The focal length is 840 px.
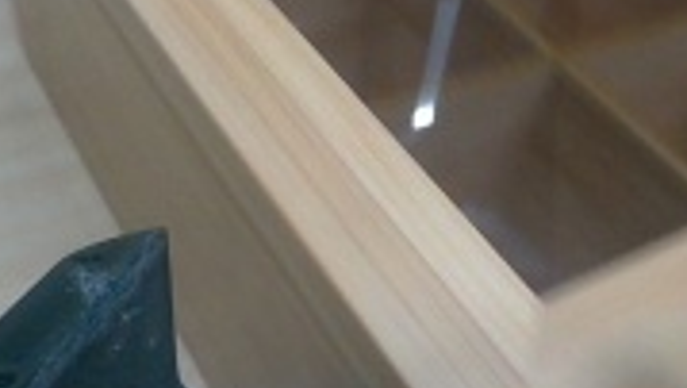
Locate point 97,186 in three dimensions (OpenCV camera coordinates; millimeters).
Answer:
(-69, -2, 239)

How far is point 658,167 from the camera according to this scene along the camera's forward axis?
162mm

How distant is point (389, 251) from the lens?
0.10 metres

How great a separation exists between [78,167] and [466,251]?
17.3cm

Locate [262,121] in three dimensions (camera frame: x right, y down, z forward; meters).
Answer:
(-0.011, -0.010, 0.118)

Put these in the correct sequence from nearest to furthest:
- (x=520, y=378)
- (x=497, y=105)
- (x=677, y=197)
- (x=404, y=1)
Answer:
(x=520, y=378)
(x=677, y=197)
(x=497, y=105)
(x=404, y=1)

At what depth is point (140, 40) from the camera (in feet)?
0.49

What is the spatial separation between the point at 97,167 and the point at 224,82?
0.381 ft

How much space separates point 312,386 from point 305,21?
123 millimetres

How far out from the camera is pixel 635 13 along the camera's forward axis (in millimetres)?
244

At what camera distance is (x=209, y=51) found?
0.13m

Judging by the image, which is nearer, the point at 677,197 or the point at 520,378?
the point at 520,378

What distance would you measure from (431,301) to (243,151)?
0.03m

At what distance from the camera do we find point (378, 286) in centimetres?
11.1

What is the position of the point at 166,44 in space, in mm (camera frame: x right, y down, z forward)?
(-28, -23, 134)

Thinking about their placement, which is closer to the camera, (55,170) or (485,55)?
(485,55)

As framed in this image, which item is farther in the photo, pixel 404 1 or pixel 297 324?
pixel 404 1

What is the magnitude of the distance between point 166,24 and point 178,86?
13 mm

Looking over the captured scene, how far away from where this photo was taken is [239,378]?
0.17 metres

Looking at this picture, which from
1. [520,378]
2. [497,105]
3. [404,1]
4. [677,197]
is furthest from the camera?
[404,1]

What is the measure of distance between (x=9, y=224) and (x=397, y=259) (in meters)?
0.16

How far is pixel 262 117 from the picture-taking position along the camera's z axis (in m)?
0.12

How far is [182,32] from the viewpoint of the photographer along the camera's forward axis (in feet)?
0.45
